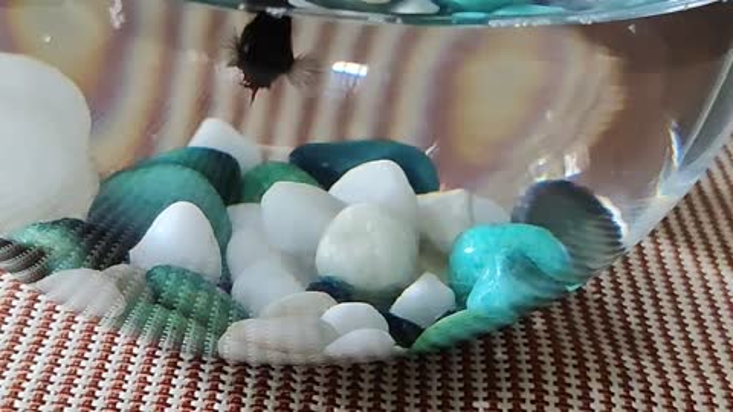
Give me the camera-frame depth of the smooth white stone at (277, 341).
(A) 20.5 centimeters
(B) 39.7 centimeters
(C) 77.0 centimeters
B
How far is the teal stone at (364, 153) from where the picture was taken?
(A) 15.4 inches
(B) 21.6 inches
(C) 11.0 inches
A
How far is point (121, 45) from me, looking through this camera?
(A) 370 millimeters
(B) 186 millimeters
A
